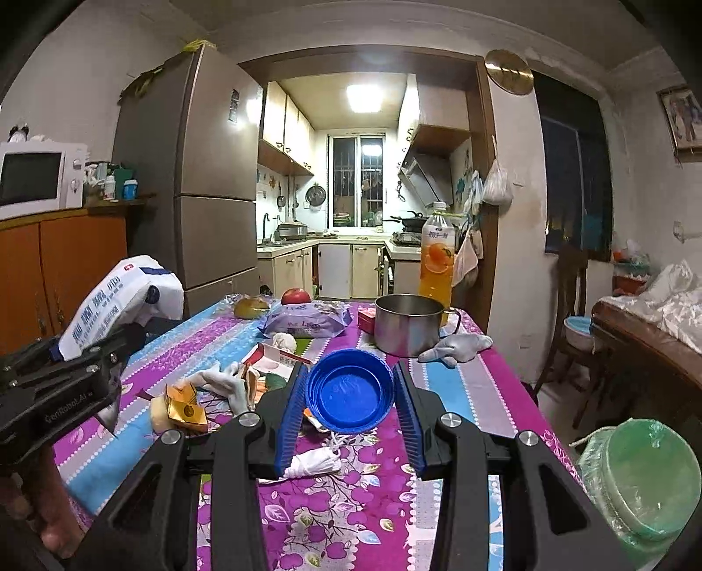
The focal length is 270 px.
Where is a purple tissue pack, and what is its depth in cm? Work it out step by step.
Location: (307, 323)
Endpoints: (263, 319), (352, 319)
Size in the image = 352 − 263 = 89 px
True size ≈ 19.4 cm
Distance from the camera = focal length × true size / size in the image = 270 × 19.4 / 89 = 58.9 cm
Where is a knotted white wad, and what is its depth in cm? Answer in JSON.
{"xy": [313, 464], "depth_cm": 22.8}
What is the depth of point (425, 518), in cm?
17.8
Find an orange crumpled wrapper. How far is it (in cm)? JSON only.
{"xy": [182, 406], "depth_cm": 25.4}
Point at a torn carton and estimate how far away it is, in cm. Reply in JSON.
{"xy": [276, 358], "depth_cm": 42.4}
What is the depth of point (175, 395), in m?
0.29
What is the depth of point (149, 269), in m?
0.14
